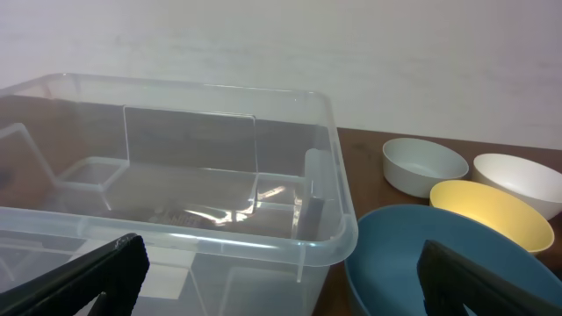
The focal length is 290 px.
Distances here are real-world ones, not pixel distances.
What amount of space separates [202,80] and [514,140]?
0.657 metres

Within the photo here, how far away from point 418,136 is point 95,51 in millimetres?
716

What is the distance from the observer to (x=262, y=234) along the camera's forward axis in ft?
1.112

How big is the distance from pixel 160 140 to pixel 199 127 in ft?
0.225

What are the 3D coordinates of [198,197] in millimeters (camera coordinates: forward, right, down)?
(395, -110, 57)

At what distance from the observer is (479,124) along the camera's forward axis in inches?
22.78

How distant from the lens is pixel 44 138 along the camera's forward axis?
35.7 centimetres

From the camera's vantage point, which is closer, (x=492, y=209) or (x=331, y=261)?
(x=331, y=261)

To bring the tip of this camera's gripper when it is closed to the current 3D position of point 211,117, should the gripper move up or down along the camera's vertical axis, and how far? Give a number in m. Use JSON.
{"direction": "up", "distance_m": 0.091}

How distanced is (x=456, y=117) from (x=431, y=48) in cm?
15.3

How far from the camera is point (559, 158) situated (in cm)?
54.5

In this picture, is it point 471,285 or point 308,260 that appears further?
point 308,260

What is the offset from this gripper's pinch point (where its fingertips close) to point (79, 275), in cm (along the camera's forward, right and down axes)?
(-2.9, -4.6, -0.7)

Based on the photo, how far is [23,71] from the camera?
66.6 centimetres

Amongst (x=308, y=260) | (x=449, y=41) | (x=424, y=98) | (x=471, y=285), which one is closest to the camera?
(x=471, y=285)

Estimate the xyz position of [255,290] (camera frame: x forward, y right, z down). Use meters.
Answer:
(0.195, -0.015, 0.092)

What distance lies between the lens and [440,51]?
1.724ft

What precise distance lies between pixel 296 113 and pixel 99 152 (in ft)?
1.021

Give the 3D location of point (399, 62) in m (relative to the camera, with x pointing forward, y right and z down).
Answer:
(0.544, 0.233, -0.181)

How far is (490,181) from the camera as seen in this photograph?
1.281 feet

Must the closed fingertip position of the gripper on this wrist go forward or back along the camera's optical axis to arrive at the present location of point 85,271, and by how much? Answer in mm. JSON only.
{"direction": "back", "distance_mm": 27}

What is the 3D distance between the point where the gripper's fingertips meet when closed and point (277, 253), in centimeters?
6.2

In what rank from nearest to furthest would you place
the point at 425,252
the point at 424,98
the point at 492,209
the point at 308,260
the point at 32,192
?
the point at 425,252 → the point at 308,260 → the point at 32,192 → the point at 492,209 → the point at 424,98

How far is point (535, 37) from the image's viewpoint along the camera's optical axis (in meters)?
0.496

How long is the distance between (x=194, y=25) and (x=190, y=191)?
12.94 inches

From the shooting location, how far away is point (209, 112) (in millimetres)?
400
